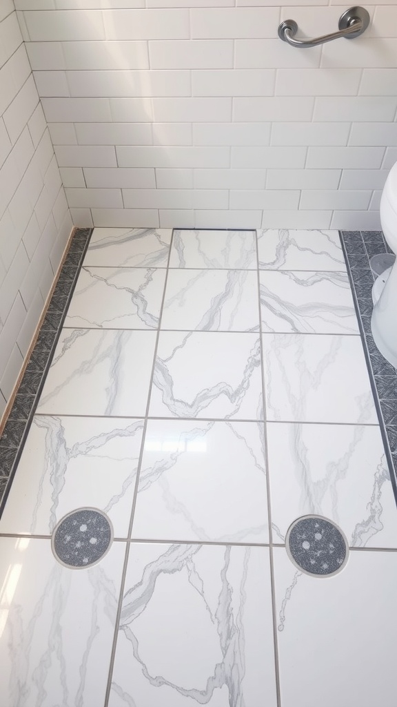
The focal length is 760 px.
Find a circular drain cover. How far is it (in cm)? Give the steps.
Position in the image: (316, 546)
Edges: (290, 525), (342, 567)
Apparent size = sqrt((342 - 290)^2 + (567 - 525)^2) = 67 px
Actual size: about 11.5 cm
Distance from the camera = focal length * actual size / apparent size = 760 * 11.5 / 67 = 130.4 cm
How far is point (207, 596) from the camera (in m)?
1.273
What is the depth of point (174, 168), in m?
1.772
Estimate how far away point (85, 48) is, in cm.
157.6
